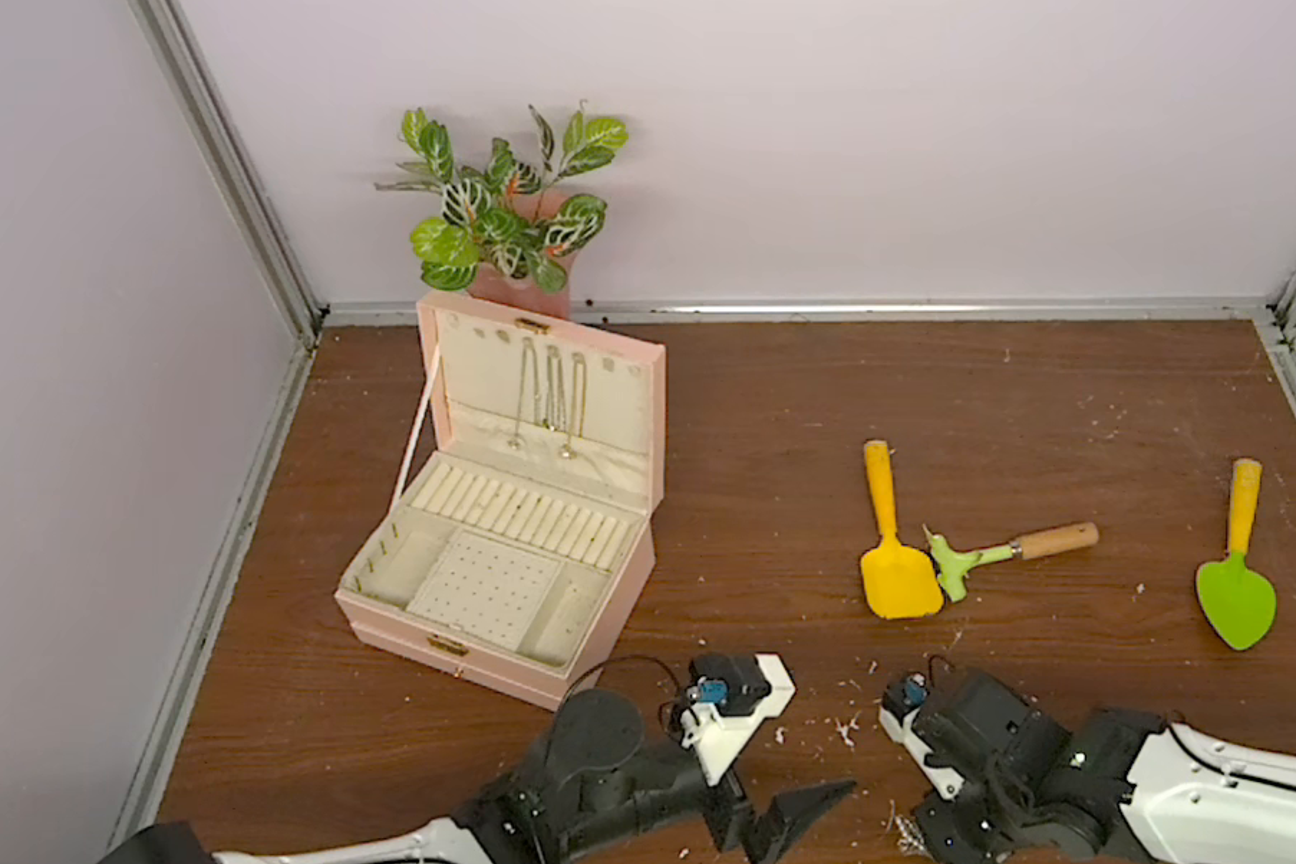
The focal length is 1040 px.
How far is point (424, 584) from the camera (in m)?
0.923
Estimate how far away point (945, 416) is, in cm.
114.0
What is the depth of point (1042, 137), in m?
1.089
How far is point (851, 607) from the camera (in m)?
0.990
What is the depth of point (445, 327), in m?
0.948
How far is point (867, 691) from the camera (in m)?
0.936
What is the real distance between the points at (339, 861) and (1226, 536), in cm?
85.2
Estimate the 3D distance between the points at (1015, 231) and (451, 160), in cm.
62.6
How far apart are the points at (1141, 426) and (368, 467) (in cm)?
83.6
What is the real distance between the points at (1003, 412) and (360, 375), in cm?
72.9
